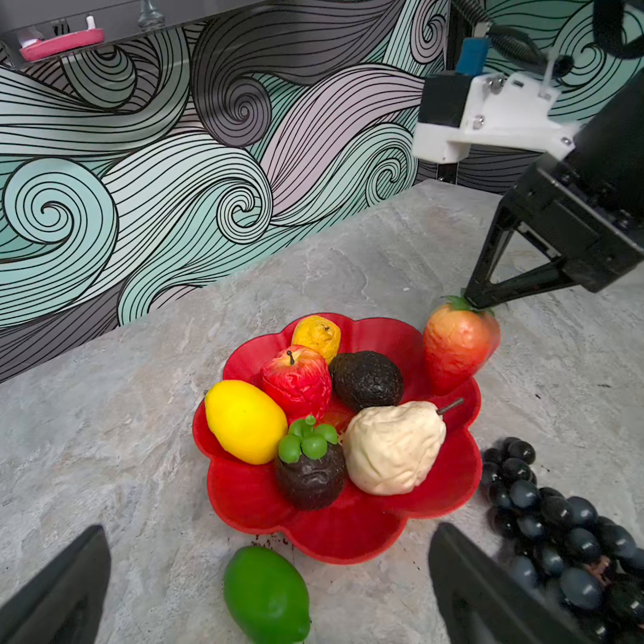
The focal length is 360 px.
Q1. When listing objects in order starting from the image's left edge, does the avocado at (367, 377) come before or after the gripper?
A1. after

Q2. Is nudging the avocado to the right in the camera frame the way to close the gap between it and the gripper?
A2. no

